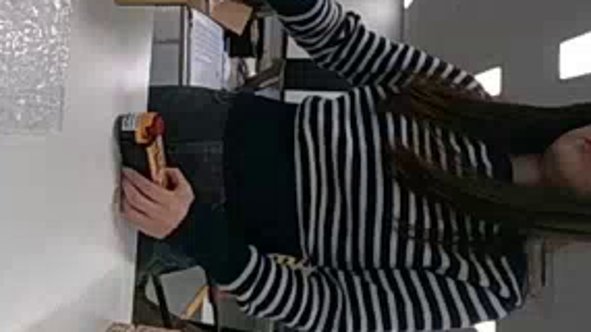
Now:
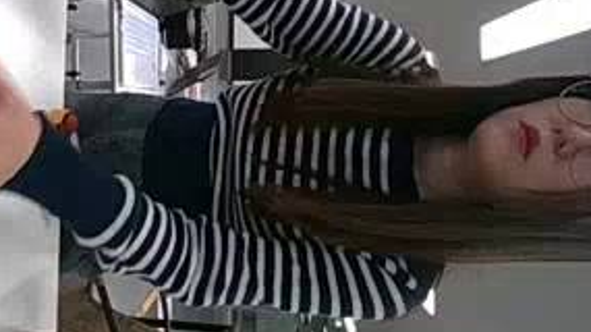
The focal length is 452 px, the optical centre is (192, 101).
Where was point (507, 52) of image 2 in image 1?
[586, 72]
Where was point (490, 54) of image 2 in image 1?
[568, 73]
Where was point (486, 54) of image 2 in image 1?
[564, 73]
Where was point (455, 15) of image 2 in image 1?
[529, 30]
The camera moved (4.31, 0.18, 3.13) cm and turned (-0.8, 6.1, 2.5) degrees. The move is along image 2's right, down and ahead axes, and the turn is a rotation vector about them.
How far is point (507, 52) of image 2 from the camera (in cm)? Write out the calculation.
In image 1: (586, 72)
Lens distortion: small
Corrected for the turn = (586, 72) rotated by (0.8, -6.1, -2.5) degrees = (507, 53)
Parallax in y = 53 - 52 = 1 px, too small to triangulate
Depth ~ 294.5 cm
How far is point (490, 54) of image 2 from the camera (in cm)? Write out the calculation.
In image 1: (568, 73)
Lens distortion: small
Corrected for the turn = (568, 73) rotated by (0.8, -6.1, -2.5) degrees = (492, 55)
Parallax in x = 492 - 490 = 2 px, too small to triangulate
Depth ~ 316.3 cm
